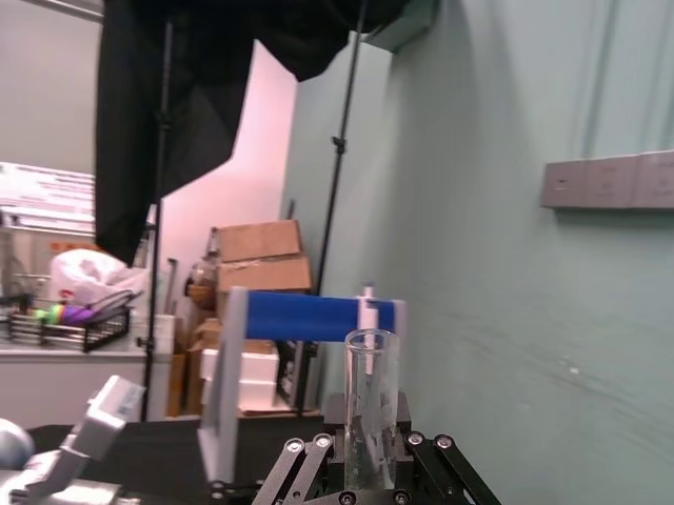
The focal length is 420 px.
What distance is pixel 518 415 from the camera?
0.847 meters

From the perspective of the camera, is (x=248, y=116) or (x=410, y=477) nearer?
(x=410, y=477)

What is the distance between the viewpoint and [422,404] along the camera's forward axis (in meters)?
1.144

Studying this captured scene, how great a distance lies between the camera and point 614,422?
0.673 metres

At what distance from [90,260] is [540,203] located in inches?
53.00

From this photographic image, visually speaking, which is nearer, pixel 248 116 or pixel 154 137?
pixel 154 137

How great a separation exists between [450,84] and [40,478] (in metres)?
1.213

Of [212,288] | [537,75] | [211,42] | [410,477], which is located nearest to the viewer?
[410,477]

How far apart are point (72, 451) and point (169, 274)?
2436 mm

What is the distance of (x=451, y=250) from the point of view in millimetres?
1098

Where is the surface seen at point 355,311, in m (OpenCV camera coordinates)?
(0.023, 0.086, 0.676)

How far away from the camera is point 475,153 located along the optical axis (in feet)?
3.443

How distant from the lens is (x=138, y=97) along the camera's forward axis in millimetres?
1043

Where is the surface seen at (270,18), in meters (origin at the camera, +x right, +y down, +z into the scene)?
(-0.192, -0.654, 1.115)

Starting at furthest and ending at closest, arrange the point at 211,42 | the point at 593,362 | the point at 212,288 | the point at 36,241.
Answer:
1. the point at 212,288
2. the point at 36,241
3. the point at 211,42
4. the point at 593,362

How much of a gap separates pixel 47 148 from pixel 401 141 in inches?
86.20

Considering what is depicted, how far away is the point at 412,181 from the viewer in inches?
51.51

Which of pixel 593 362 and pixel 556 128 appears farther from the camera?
pixel 556 128

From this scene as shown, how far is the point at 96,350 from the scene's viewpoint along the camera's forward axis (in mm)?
1144

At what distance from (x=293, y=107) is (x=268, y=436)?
2.386 meters

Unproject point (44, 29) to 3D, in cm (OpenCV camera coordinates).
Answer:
(-168.3, -130.5, 233.8)

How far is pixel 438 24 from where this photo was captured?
125.3 centimetres

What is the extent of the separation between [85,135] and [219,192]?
2.774 ft
